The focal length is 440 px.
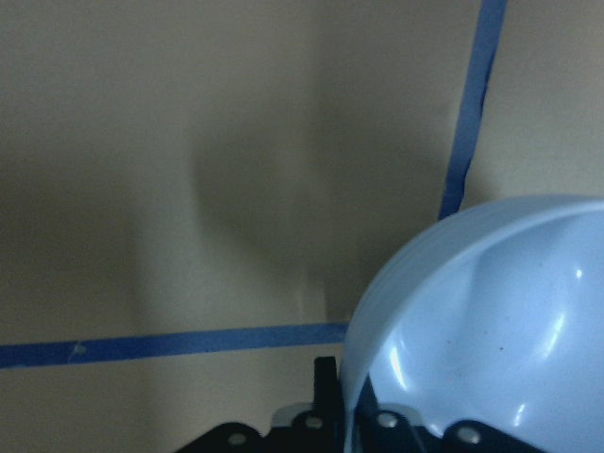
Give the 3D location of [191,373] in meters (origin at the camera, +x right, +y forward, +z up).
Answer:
(-0.046, 0.177, -0.059)

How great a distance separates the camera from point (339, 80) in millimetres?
150

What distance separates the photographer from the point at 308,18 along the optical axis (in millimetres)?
141

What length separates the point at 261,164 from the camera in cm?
15.4

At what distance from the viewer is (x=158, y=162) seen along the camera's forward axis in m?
0.146

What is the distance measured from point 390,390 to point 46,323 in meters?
0.129

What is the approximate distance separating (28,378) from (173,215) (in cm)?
8.3

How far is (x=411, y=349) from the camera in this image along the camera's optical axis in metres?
0.172

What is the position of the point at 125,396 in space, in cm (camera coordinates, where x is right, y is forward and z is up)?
(-7.1, 17.4, -6.7)

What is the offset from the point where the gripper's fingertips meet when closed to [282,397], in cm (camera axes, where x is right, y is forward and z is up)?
(-2.2, 3.2, -1.7)

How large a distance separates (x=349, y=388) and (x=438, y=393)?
65 mm

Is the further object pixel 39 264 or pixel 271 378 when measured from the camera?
pixel 271 378

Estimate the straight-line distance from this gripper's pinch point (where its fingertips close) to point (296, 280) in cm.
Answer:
4.2

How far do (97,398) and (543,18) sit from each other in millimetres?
221

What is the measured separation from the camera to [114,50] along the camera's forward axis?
132 mm

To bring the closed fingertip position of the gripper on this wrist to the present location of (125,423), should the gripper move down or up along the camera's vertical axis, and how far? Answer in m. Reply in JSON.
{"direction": "down", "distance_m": 0.022}

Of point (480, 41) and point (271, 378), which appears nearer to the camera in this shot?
point (480, 41)

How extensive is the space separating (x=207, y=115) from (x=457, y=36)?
0.092 metres

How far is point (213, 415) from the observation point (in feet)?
0.614

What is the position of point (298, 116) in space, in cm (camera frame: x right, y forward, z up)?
(-0.2, 15.1, 3.9)

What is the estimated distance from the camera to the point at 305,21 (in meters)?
0.141

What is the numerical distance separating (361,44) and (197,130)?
6.2 cm

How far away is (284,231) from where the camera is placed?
0.165 metres

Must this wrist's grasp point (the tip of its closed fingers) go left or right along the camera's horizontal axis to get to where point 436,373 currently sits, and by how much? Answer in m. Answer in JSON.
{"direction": "right", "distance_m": 0.040}

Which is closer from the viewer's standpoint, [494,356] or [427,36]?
[427,36]
